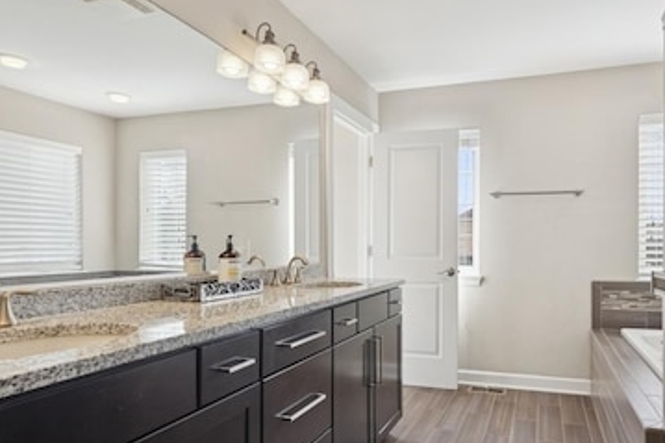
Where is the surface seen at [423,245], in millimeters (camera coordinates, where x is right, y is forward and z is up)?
(724, 3376, -194)

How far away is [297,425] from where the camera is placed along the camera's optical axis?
1.50 meters

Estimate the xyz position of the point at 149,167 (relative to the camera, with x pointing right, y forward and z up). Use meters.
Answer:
(-0.65, 1.85, 0.19)

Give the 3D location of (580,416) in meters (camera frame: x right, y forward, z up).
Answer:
(1.61, 2.58, -1.26)

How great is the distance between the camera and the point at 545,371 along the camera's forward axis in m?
3.10

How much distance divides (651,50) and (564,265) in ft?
5.12

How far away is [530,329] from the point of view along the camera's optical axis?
3178mm

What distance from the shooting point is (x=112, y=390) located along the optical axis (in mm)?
931

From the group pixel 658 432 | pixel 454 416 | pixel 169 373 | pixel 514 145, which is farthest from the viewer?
pixel 514 145

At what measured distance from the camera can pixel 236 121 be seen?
2.28m

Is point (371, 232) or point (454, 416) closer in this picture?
point (454, 416)

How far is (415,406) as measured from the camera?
2.92m

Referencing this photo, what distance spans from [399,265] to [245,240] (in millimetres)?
1488

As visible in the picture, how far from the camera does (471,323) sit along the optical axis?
3.40 metres

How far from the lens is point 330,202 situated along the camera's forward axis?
9.85ft

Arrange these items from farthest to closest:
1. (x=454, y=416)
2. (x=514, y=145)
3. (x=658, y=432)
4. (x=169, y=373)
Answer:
(x=514, y=145) → (x=454, y=416) → (x=658, y=432) → (x=169, y=373)

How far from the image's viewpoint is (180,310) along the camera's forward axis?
1597 millimetres

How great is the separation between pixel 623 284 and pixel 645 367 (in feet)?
3.23

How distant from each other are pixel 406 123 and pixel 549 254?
159 cm

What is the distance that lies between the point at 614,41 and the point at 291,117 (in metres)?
2.08

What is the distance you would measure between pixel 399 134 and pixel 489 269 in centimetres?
127

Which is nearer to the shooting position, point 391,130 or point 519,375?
point 519,375

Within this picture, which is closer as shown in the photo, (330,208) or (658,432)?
(658,432)
